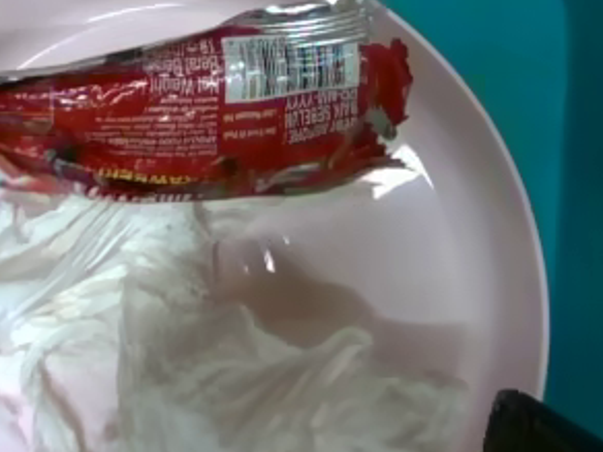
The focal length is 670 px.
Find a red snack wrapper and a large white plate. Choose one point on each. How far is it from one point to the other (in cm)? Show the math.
Red snack wrapper: pixel (160, 120), depth ≈ 15.6 cm
Large white plate: pixel (482, 256), depth ≈ 16.2 cm
Difference in the image plane ≈ 8.4 cm
Depth difference = 16.2 - 15.6 = 0.6 cm
Total distance = √(difference in the image plane² + depth difference²) = √(8.4² + 0.6²) = 8.4 cm
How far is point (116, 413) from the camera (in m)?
0.180
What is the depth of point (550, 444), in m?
0.077
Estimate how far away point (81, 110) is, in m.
0.159
